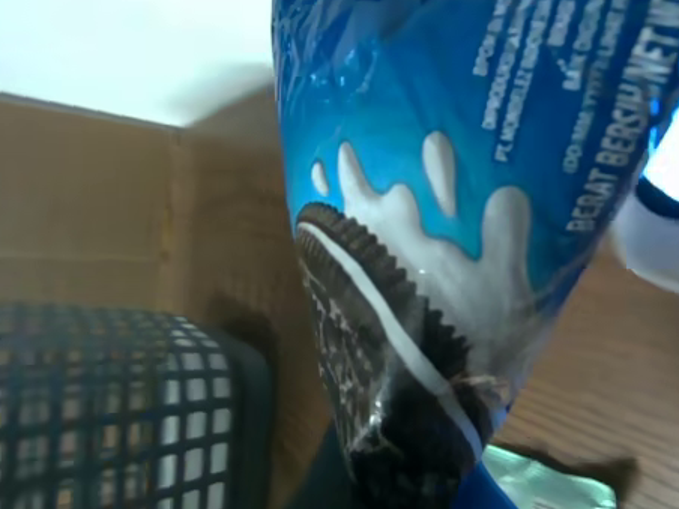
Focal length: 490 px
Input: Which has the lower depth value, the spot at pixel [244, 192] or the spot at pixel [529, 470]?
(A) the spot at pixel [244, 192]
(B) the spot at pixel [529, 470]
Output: (B)
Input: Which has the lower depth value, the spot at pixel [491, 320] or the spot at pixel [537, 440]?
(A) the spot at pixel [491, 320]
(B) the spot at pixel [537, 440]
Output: (A)
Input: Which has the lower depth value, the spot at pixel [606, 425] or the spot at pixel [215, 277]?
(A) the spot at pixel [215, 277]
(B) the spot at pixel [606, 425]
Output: (B)
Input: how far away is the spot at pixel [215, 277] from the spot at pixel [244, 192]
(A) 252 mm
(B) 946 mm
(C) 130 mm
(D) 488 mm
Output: (C)
